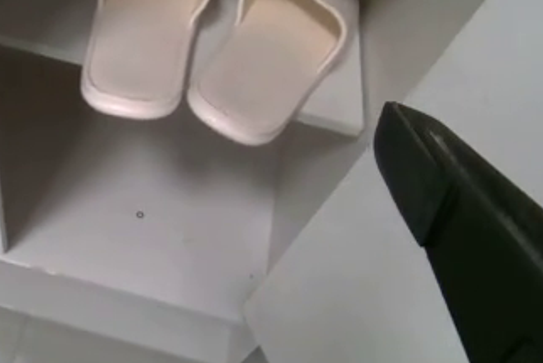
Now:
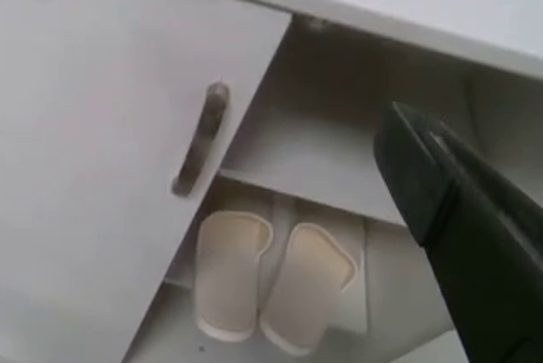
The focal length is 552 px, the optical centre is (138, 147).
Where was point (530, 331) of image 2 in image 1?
on the gripper
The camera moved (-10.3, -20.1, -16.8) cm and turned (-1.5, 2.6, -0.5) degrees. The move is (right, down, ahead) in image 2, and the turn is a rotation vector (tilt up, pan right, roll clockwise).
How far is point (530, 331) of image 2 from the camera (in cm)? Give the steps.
In image 1: it moves with the camera, so can't triangulate
Estimated depth: about 7.9 cm
